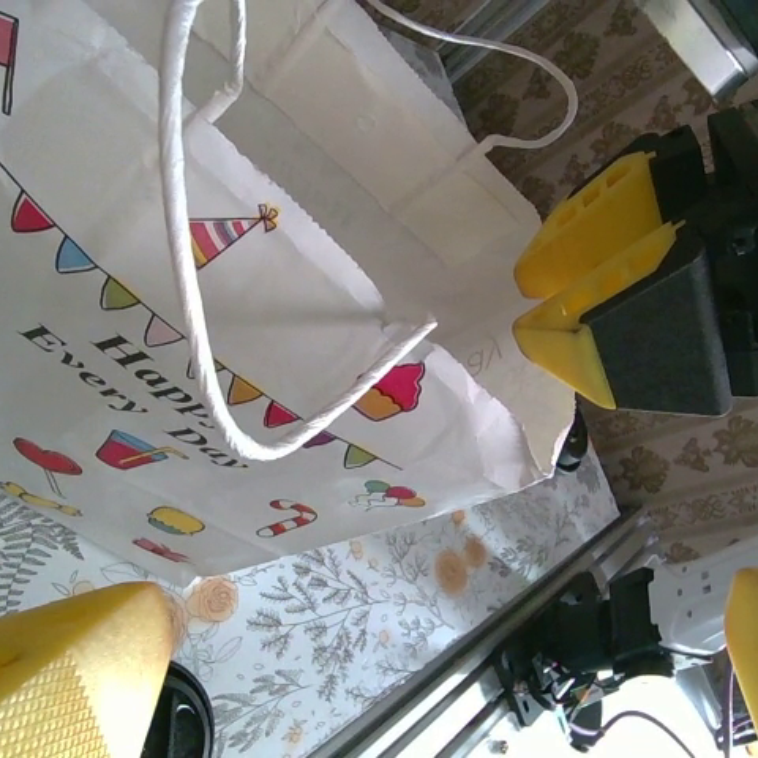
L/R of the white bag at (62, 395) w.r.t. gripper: left
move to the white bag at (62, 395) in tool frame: left by 5.3 inches, down by 1.1 inches and forward by 4.9 inches
